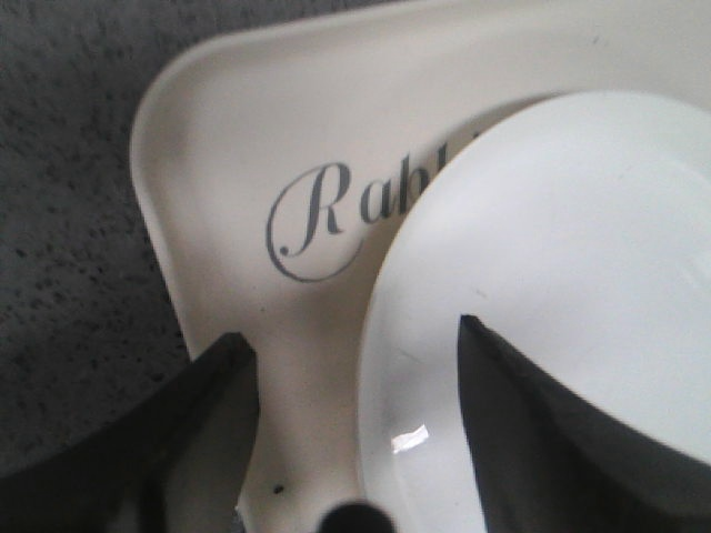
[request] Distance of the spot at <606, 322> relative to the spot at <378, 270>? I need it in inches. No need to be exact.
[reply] 3
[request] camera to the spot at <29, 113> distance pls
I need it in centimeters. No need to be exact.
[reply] 14
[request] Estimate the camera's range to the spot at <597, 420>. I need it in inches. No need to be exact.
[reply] 3
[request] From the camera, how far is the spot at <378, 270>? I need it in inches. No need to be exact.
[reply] 6
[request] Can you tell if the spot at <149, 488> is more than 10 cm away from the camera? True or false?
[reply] False
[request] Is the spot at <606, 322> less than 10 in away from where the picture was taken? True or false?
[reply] True
